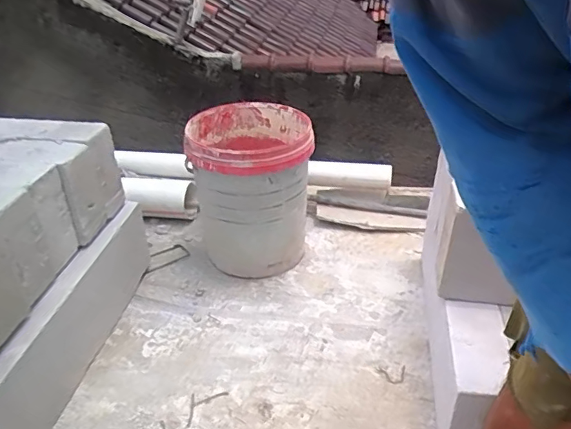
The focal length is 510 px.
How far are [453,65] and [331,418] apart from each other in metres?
0.82

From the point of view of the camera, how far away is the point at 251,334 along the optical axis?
1.17m

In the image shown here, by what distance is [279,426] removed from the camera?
967 mm

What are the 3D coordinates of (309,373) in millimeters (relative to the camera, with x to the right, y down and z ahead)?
(51, 336, 1076)

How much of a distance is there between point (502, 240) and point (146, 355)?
0.94m

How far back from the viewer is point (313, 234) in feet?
4.85

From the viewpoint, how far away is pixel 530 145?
327mm

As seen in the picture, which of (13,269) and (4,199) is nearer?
(13,269)

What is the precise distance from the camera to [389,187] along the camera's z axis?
153.1cm

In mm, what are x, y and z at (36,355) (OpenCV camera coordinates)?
(-441, 250, 923)

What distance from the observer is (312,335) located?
3.799ft

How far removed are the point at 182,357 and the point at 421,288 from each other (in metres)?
0.60

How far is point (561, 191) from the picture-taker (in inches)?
13.19

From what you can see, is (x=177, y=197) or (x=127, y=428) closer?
(x=127, y=428)

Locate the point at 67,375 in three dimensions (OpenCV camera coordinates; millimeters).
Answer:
(-431, 319, 1029)

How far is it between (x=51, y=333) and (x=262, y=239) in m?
0.48

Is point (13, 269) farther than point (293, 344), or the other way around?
point (293, 344)

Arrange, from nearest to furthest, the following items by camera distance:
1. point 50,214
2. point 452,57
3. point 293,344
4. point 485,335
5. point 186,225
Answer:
point 452,57, point 485,335, point 50,214, point 293,344, point 186,225

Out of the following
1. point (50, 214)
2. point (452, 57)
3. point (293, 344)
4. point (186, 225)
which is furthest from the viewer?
point (186, 225)

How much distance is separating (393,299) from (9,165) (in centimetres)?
88.8

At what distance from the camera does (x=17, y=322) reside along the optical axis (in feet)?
2.99

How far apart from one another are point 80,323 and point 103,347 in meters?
0.10

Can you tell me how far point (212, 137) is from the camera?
1.33 metres
